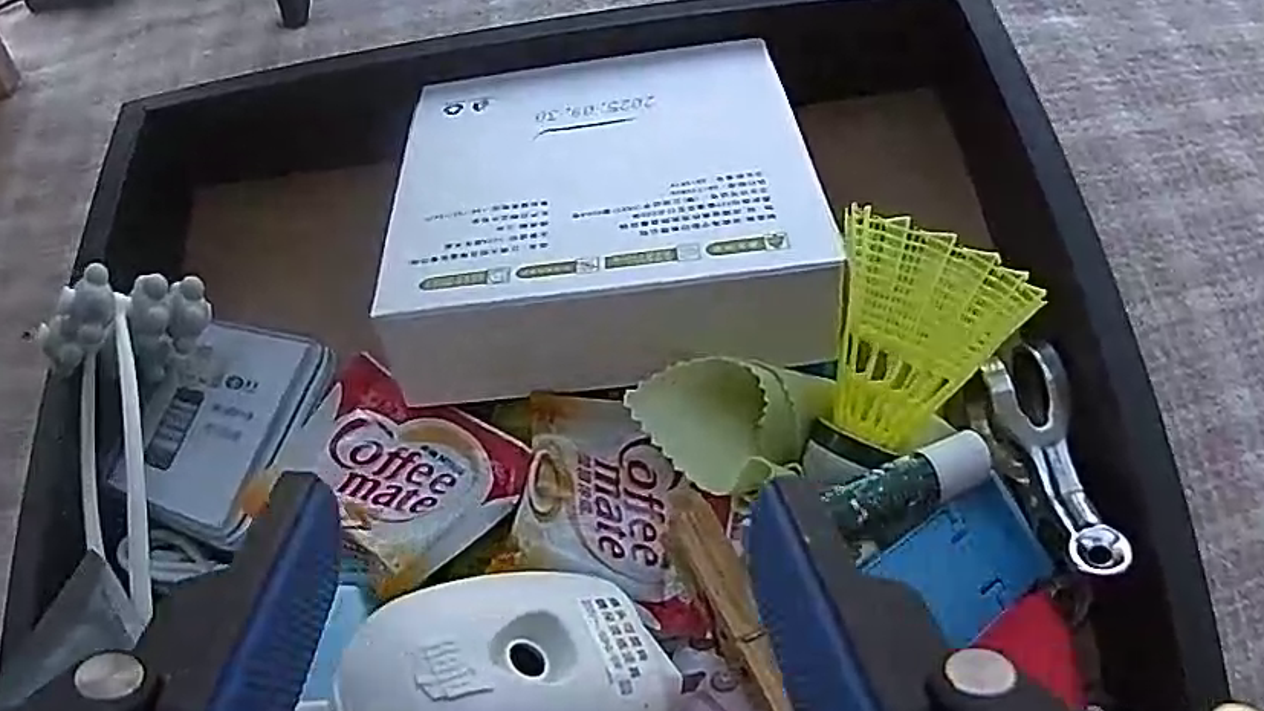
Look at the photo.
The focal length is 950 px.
1. From the middle of the image, which direction, right or left, should a sideways sweep go so that it reaches the border having never met the yellow shuttlecock?
left
2. If the image were rotated 180 degrees, which side would the dark storage box at [907, 81] be on, right or left?
left
